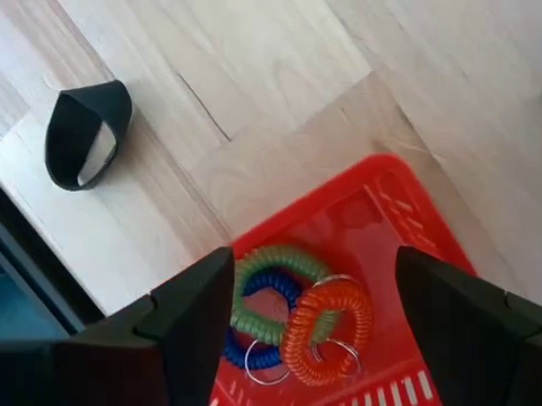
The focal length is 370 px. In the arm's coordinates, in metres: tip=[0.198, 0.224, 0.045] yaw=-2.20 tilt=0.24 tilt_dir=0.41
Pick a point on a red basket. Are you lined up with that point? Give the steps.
Red basket: at (366, 214)
Spot straight below the gripper: (335, 214)
Gap right in the image: about 0.013 m
Gap up in the image: about 0.001 m
Image right, in the arm's axes = (cos(yaw), sin(yaw)) = (cos(-2.20), sin(-2.20)) = (-0.589, -0.808)
Image up, in the arm's axes = (-sin(yaw), cos(yaw)) = (0.808, -0.589)
Move = gap right * image right + gap up * image up = 0.013 * (-0.589, -0.808) + 0.001 * (0.808, -0.589) = (-0.007, -0.011) m
Goal = tip + move = (0.198, 0.224) + (-0.007, -0.011) = (0.191, 0.213) m
Length of the move = sqrt((-0.007)^2 + (-0.011)^2) = 0.013 m
Lined up (within 0.02 m)? 0.013 < 0.02, so yes
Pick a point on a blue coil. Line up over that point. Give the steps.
Blue coil: at (272, 277)
Spot straight below the gripper: (335, 214)
Gap right in the image: about -0.027 m
Gap up in the image: about -0.028 m
Image right, in the arm's axes = (cos(yaw), sin(yaw)) = (cos(-2.20), sin(-2.20)) = (-0.589, -0.808)
Image up, in the arm's axes = (-sin(yaw), cos(yaw)) = (0.808, -0.589)
Move = gap right * image right + gap up * image up = -0.027 * (-0.589, -0.808) + (-0.028) * (0.808, -0.589) = (-0.007, 0.038) m
Goal = tip + move = (0.198, 0.224) + (-0.007, 0.038) = (0.191, 0.262) m
Length of the move = sqrt((-0.007)^2 + 0.038^2) = 0.039 m
Lined up before moving (within 0.02 m)? 0.039 >= 0.02, so no
